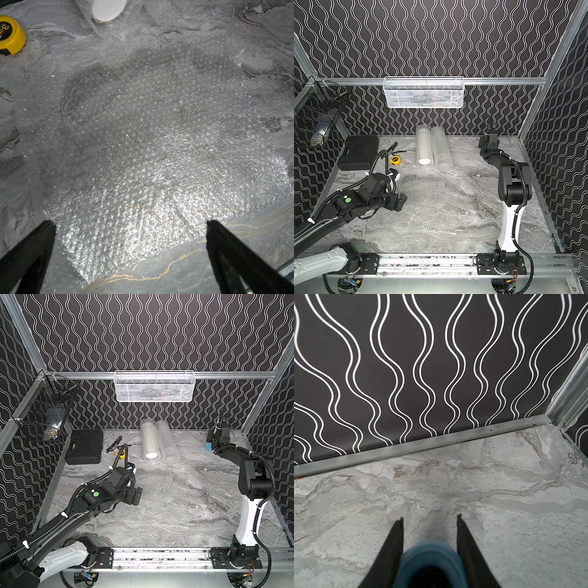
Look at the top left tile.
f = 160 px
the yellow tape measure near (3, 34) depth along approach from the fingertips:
10 inches
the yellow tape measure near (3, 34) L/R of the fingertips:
left
